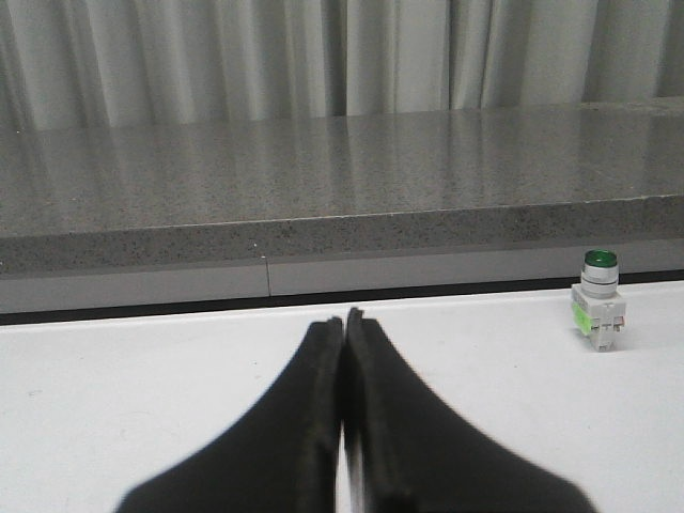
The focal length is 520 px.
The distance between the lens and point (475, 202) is 0.528m.
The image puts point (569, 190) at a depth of 0.550m.
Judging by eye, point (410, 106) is 1.145m from the camera.
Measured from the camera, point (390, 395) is 0.084m away.
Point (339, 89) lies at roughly 1.147m from the camera.
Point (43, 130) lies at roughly 1.095m from the camera.
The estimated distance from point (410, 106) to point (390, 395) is 1.112m.
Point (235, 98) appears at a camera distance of 1.153m.
